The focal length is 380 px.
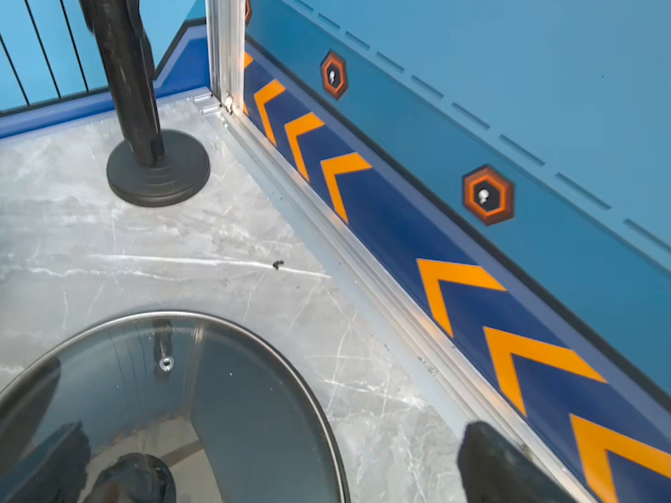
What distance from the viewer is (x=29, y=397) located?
24.7cm

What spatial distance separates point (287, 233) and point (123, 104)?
19.3cm

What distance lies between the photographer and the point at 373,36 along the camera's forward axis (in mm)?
349

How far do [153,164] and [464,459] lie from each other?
0.390 m

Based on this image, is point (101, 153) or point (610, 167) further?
point (101, 153)

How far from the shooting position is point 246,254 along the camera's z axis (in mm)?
374

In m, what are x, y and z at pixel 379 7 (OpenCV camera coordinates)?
(0.036, -0.198, 0.329)

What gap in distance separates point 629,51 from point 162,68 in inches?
20.21

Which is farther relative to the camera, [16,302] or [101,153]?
[101,153]

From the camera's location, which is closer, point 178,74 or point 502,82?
point 502,82

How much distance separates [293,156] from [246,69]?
0.147m

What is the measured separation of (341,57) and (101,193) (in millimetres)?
290

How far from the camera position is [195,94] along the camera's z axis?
1.788 feet

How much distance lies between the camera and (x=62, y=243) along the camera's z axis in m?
0.335

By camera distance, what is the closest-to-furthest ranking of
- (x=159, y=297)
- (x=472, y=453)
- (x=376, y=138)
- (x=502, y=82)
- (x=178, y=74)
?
(x=472, y=453)
(x=502, y=82)
(x=159, y=297)
(x=376, y=138)
(x=178, y=74)

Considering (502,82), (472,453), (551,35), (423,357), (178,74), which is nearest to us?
(472,453)

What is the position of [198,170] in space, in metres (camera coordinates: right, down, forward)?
(-0.156, -0.085, 0.409)

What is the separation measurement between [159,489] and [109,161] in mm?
331

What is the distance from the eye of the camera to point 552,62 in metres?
0.254

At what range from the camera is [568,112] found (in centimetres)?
25.9

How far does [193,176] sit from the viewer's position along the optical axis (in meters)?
0.401

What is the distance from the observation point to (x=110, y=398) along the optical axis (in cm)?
26.4

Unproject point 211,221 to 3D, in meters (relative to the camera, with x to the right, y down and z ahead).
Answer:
(-0.134, -0.031, 0.389)
